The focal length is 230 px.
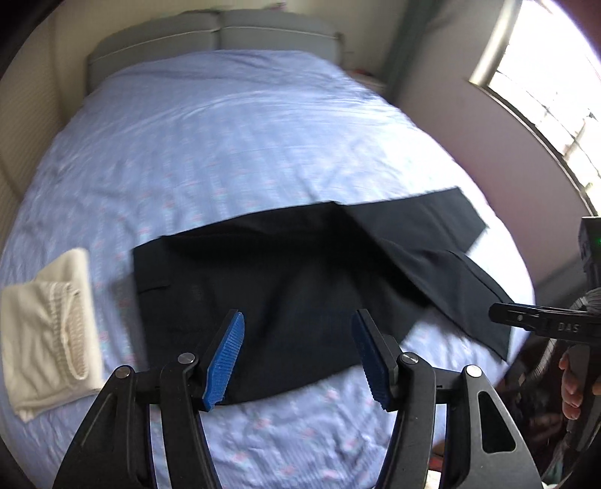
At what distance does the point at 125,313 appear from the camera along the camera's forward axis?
26.1 cm

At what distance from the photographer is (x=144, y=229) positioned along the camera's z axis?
1.094ft

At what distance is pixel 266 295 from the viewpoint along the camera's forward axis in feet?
1.037

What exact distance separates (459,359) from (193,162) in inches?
26.81

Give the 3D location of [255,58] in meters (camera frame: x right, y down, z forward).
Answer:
(-0.232, -1.072, 0.906)

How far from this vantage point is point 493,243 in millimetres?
532

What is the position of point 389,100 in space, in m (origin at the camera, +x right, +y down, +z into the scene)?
(0.869, -1.450, 1.691)

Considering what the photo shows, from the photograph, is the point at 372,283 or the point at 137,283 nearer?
the point at 137,283

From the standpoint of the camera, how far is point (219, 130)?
0.516 metres

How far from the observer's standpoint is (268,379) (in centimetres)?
25.8

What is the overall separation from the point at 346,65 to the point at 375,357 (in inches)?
94.80

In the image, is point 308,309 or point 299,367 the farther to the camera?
point 308,309

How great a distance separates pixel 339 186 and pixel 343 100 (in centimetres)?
64.1

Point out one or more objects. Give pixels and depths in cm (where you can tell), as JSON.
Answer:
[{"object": "blue flowered sheet", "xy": [225, 143], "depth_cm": 49.0}, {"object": "window", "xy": [544, 75]}, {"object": "grey headboard", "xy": [218, 34]}, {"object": "folded cream garment", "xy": [49, 331]}]

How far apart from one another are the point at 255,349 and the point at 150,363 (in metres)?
0.150

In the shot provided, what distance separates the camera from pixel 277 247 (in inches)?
13.95

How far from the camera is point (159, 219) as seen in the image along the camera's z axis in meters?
0.350

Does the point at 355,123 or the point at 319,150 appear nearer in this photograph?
the point at 319,150
